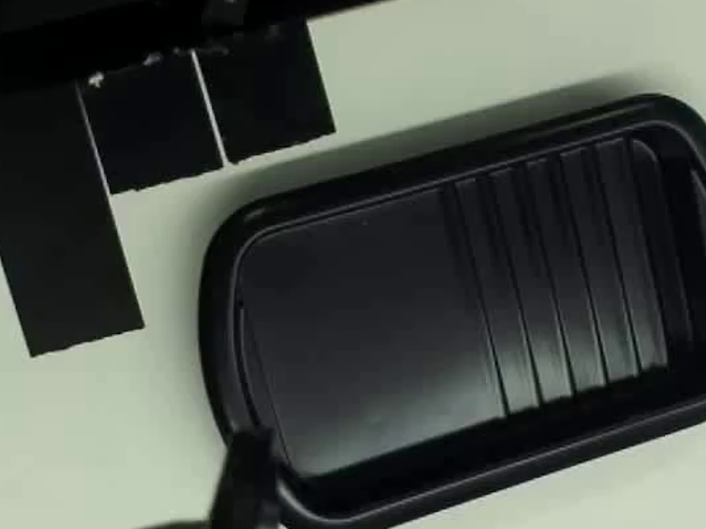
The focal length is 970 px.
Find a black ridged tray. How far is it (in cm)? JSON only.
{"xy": [476, 315], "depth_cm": 45.0}
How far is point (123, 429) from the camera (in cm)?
43.0
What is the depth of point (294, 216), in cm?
42.1
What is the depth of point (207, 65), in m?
0.418
